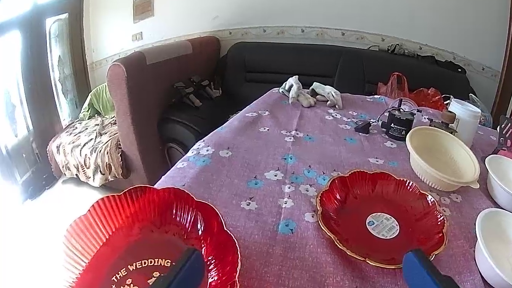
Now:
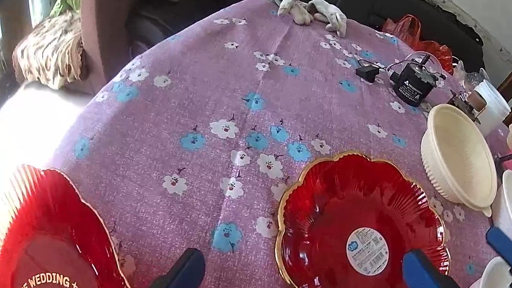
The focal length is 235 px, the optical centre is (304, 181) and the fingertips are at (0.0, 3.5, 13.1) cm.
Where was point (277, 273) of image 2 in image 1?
[322, 238]
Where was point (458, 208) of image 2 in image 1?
[454, 194]
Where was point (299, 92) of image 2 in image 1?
[317, 149]
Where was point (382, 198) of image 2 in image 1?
[385, 193]
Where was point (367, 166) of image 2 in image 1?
[369, 176]
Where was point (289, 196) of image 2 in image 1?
[320, 197]
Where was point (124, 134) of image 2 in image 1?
[207, 182]
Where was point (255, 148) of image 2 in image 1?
[296, 182]
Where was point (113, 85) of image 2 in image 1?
[188, 157]
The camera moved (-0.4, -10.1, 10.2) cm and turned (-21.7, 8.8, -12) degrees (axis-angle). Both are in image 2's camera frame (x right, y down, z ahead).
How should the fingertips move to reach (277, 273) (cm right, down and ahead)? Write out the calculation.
Match in image 1: (322, 238)
Lens distortion: small
With the camera's turn undone = (322, 238) rotated by (21.7, -8.8, 12) degrees = (283, 147)
Parallax in y = 147 − 273 = -126 px
Pixels from centre = 147 − 181 = -34 px
Depth = (focal length × move down − pixels from centre × move ahead) / parallax = (235 × (-10.1) − (-34) × 10.2) / (-126) = (-2373.5 − (-346.8)) / (-126) = -2026.7 / (-126) = 16.1 cm
Right of the camera ≈ -1.9 cm
Down from the camera ≈ 6.7 cm
From the fingertips = (right, down, depth) − fingertips = (-1.9, 6.7, 16.1) − (0.0, 3.5, 13.1) = (-1.9, 3.2, 3.0) cm
If I closed now, would that point be between the fingertips? no
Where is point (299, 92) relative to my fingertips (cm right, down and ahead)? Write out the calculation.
Match in image 1: (317, 149)
Lens distortion: too large to triangulate
Estimated depth ≈ 27.1 cm
Right of the camera ≈ -0.6 cm
Down from the camera ≈ -10.8 cm
From the fingertips = (right, down, depth) − fingertips = (-0.6, -10.8, 27.1) − (0.0, 3.5, 13.1) = (-0.6, -14.3, 14.0) cm
If I closed now, would that point be between the fingertips? no
